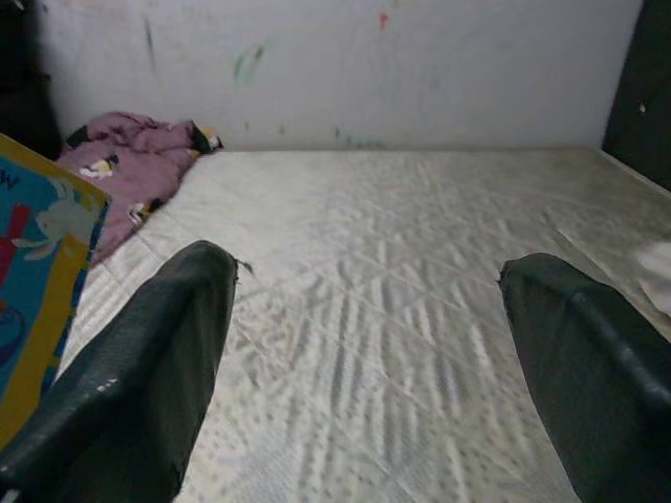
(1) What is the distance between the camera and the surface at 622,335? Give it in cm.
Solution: 6.6 centimeters
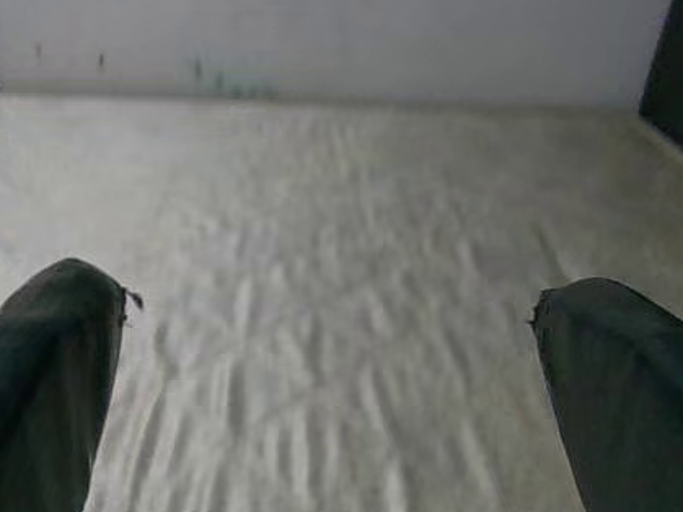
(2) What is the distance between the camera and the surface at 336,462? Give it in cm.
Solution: 53.9 centimeters
